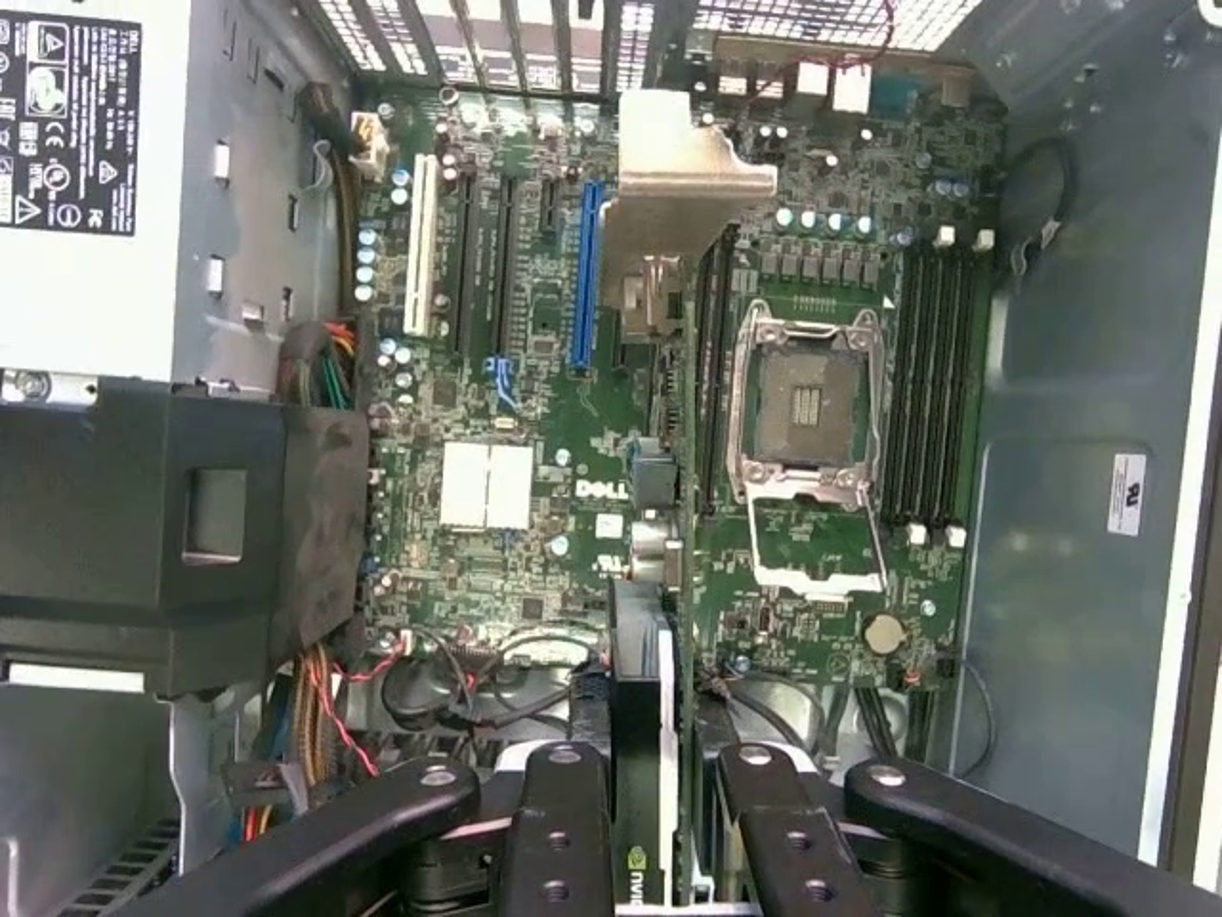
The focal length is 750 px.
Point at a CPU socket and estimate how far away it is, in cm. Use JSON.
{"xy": [808, 377], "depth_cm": 38.0}
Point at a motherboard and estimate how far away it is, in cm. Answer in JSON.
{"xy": [541, 434], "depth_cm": 37.9}
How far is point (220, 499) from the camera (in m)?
0.25
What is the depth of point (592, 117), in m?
0.37
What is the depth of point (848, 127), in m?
0.37
